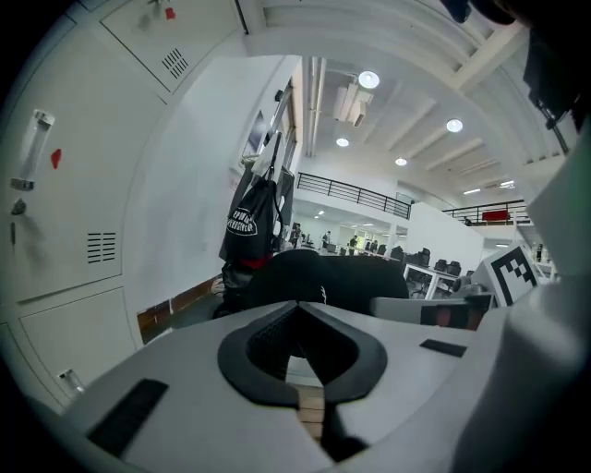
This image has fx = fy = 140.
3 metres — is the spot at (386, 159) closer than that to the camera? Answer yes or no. No.
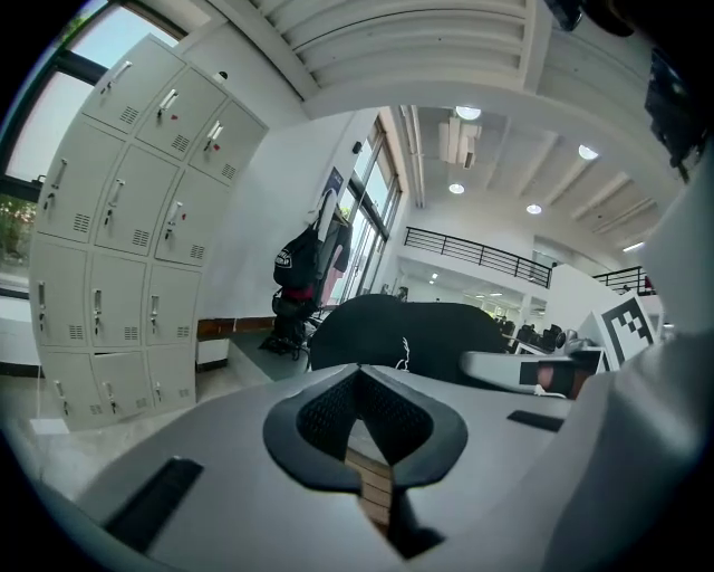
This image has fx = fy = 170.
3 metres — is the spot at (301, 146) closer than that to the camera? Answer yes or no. Yes.
